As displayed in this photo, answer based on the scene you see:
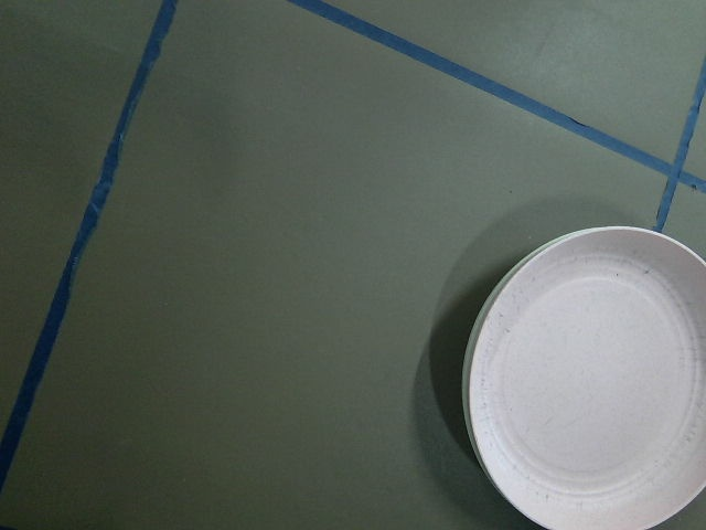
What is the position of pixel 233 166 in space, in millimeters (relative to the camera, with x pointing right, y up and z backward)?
(-81, 69, -347)

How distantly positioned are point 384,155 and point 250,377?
0.182 metres

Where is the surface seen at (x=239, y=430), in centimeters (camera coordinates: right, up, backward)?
(-7.8, -11.2, -35.5)

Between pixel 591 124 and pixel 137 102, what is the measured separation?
1.094 ft

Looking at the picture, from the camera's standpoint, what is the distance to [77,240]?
1.081 feet

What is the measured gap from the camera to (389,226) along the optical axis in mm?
371

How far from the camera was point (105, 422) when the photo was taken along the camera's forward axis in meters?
0.336

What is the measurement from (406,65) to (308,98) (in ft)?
0.249

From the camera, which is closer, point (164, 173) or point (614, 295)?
point (164, 173)

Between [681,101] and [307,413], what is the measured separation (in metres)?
0.387

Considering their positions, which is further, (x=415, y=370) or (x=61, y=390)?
(x=415, y=370)

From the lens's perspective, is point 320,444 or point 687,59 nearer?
point 320,444

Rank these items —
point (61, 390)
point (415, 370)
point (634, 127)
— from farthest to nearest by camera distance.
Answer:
1. point (634, 127)
2. point (415, 370)
3. point (61, 390)

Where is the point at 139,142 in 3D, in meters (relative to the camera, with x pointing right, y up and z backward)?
(-0.140, 0.082, -0.335)

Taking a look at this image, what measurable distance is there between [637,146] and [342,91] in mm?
241

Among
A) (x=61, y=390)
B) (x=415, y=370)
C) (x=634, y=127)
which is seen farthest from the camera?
(x=634, y=127)

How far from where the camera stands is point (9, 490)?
32.6 centimetres

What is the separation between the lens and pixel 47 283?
0.327 m

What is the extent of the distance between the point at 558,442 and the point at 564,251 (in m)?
0.148

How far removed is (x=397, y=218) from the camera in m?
0.372

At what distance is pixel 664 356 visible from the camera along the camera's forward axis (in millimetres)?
410

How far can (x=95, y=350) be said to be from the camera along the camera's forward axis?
1.095 ft

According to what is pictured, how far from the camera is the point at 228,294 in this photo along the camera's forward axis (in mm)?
350
